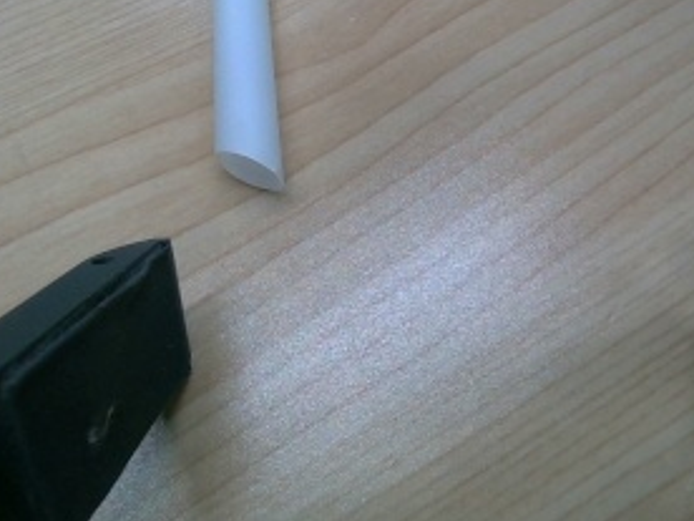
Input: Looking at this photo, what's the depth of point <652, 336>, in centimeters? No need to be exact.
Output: Roughly 9 cm
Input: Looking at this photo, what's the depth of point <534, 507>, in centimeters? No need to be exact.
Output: Roughly 8 cm
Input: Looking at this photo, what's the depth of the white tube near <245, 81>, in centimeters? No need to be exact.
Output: Roughly 11 cm
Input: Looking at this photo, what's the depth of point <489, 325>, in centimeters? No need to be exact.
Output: Roughly 10 cm
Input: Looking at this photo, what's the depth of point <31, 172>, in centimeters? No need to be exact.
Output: Roughly 12 cm
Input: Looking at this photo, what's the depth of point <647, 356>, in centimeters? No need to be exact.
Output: Roughly 9 cm
